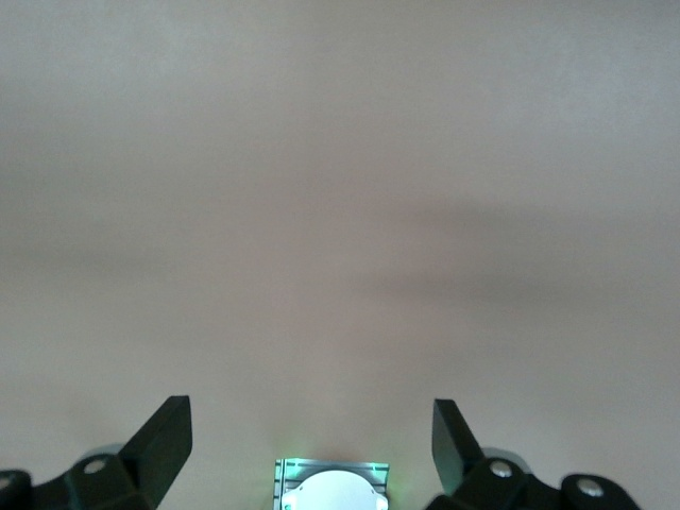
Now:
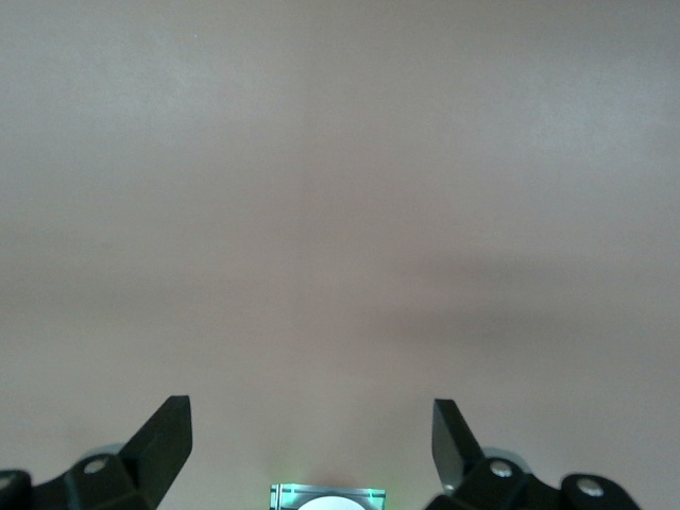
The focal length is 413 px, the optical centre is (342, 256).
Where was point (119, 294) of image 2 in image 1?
[115, 274]
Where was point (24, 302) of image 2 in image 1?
[15, 281]
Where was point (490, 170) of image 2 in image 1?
[510, 145]
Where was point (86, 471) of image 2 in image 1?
on the gripper
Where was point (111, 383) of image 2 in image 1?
[111, 362]
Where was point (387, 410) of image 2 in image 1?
[392, 389]
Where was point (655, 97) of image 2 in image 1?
out of view
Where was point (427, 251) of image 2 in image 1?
[439, 230]
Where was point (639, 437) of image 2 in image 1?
[641, 414]
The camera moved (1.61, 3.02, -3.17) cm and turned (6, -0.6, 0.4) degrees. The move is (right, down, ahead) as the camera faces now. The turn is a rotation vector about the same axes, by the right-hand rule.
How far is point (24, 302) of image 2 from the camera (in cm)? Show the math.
Match in image 1: (15, 281)
Lens distortion: small
Corrected for the turn = (15, 281) rotated by (-6, 0.6, -0.4) degrees = (18, 327)
Parallax in y = 327 − 302 = 25 px
Pixels from centre = 327 − 256 = 71 px
Depth = (focal length × move down − pixels from centre × move ahead) / parallax = (413 × 3.02 − 71 × (-3.17)) / 25 = (1247.26 − (-225.07)) / 25 = 1472.33 / 25 = 58.9 cm
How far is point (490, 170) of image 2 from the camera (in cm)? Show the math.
Match in image 1: (510, 145)
Lens distortion: small
Corrected for the turn = (510, 145) rotated by (-6, 0.6, -0.4) degrees = (511, 189)
Parallax in x = 511 − 490 = 21 px
Pixels from centre = 511 − 342 = 169 px
Depth = (focal length × move right − pixels from centre × move ahead) / parallax = (413 × 1.61 − 169 × (-3.17)) / 21 = (664.93 − (-535.73)) / 21 = 1200.66 / 21 = 57.2 cm
